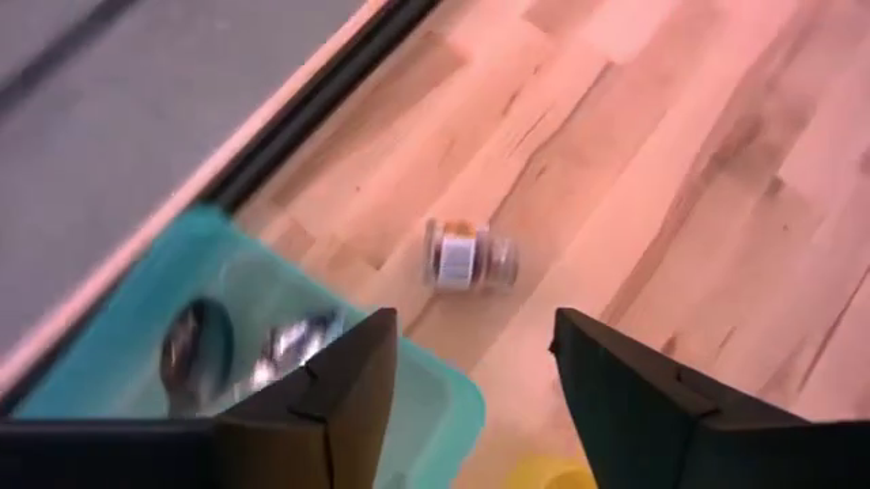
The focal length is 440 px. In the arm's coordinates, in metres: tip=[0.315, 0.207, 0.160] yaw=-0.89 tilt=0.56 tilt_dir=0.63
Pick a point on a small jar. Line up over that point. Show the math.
Small jar: pixel (468, 256)
Spot straight below the gripper: (447, 337)
Error right in the picture ≈ 0.009 m
Error up in the picture ≈ 0.045 m
Picture right, in the arm's axes = (cos(yaw), sin(yaw)) = (cos(-0.89), sin(-0.89)) = (0.629, -0.777)
Picture up, in the arm's axes = (-sin(yaw), cos(yaw)) = (0.777, 0.629)
Move = error right * picture right + error up * picture up = 0.009 * (0.629, -0.777) + 0.045 * (0.777, 0.629) = (0.041, 0.021) m
Target = tip + move = (0.315, 0.207) + (0.041, 0.021) = (0.356, 0.228) m
Length of the move = sqrt(0.041^2 + 0.021^2) = 0.046 m
Lined up before moving (within 0.02 m)? 0.046 >= 0.02, so no
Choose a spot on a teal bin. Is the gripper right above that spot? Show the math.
Teal bin: pixel (136, 326)
Spot straight below the gripper: (447, 337)
Error right in the picture ≈ -0.190 m
Error up in the picture ≈ 0.006 m
Picture right, in the arm's axes = (cos(yaw), sin(yaw)) = (cos(-0.89), sin(-0.89)) = (0.629, -0.777)
Picture up, in the arm's axes = (-sin(yaw), cos(yaw)) = (0.777, 0.629)
Move = error right * picture right + error up * picture up = -0.190 * (0.629, -0.777) + 0.006 * (0.777, 0.629) = (-0.115, 0.151) m
Target = tip + move = (0.315, 0.207) + (-0.115, 0.151) = (0.200, 0.358) m
Length of the move = sqrt((-0.115)^2 + 0.151^2) = 0.190 m
Lined up (within 0.02 m)? 0.190 >= 0.02, so no
